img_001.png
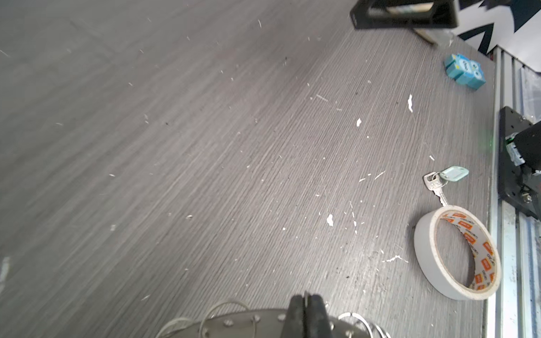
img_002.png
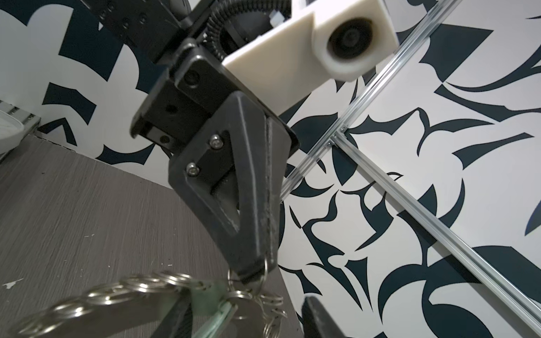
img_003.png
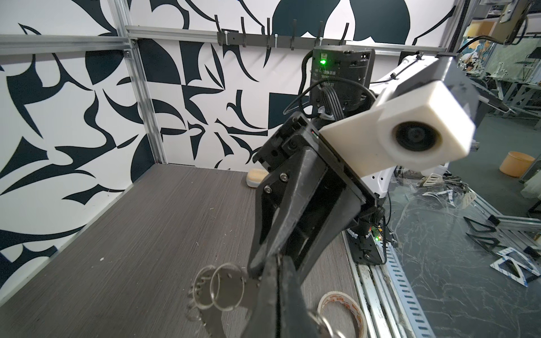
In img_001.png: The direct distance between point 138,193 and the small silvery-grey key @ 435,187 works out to 32.4 cm.
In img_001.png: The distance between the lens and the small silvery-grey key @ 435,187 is 27.3 cm.
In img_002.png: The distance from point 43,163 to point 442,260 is 84.7 cm.
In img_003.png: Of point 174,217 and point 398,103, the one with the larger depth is point 174,217.
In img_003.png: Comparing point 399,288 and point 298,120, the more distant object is point 399,288.
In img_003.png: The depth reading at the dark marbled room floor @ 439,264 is 48.3 cm.
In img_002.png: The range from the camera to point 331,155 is 83.1 cm.
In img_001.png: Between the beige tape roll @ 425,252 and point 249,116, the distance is 22.9 cm.
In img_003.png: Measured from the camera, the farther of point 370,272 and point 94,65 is point 94,65.
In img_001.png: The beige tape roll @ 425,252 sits 22.0 cm from the camera.
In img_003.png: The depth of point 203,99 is 71.3 cm.
